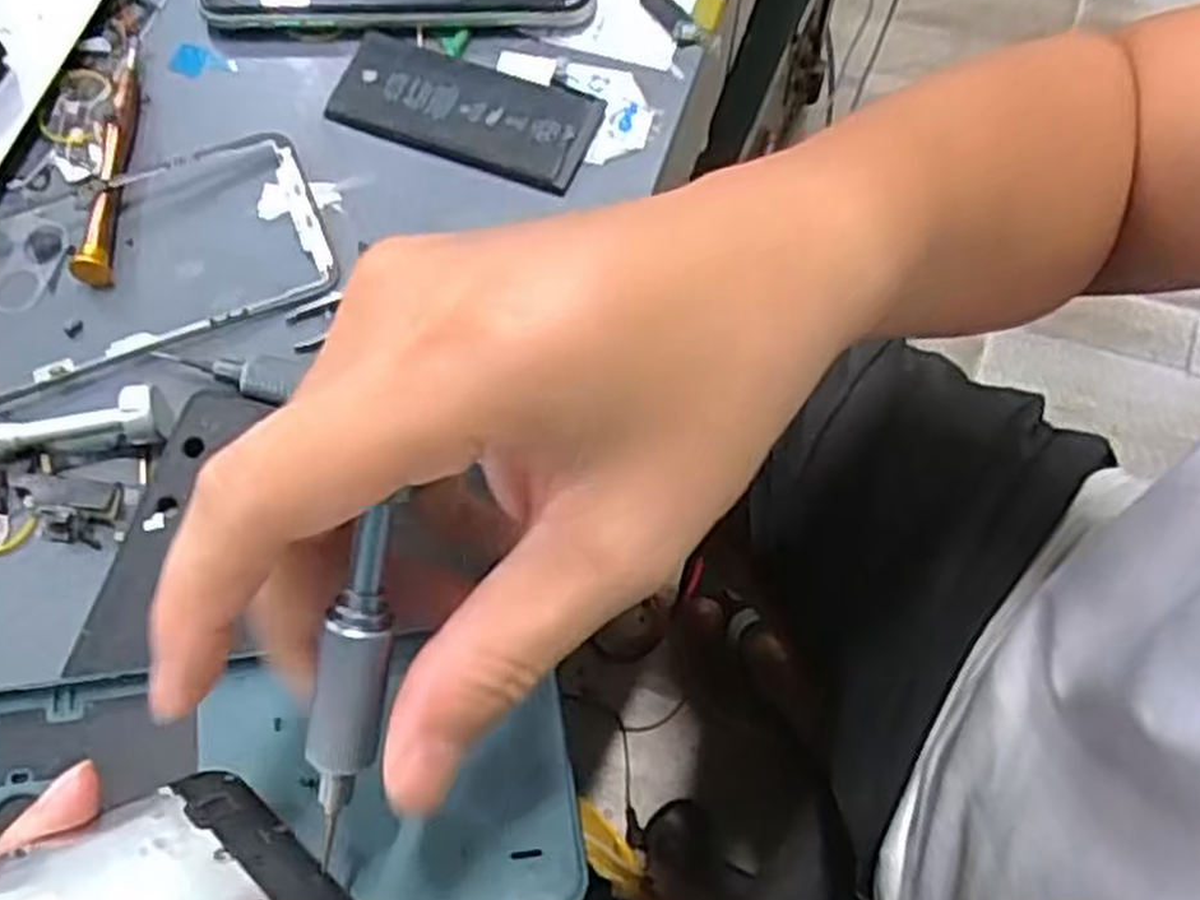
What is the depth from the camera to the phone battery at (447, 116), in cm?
35.4
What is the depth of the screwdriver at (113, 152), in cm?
35.9
